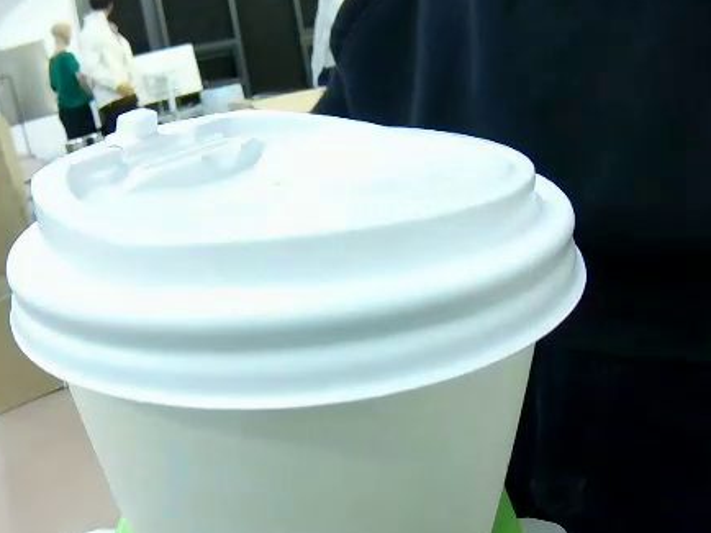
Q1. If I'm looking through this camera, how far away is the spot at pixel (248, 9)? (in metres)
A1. The spot at pixel (248, 9) sits about 5.767 metres away.

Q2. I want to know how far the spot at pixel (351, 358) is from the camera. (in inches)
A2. About 2.4 inches.

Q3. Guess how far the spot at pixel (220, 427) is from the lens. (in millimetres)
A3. Roughly 67 millimetres from the viewpoint.

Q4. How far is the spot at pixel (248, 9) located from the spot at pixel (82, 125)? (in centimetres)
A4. 262.8 centimetres

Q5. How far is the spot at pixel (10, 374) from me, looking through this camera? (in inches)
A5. 16.2 inches, roughly.

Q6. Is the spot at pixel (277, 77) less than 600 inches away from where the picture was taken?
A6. yes

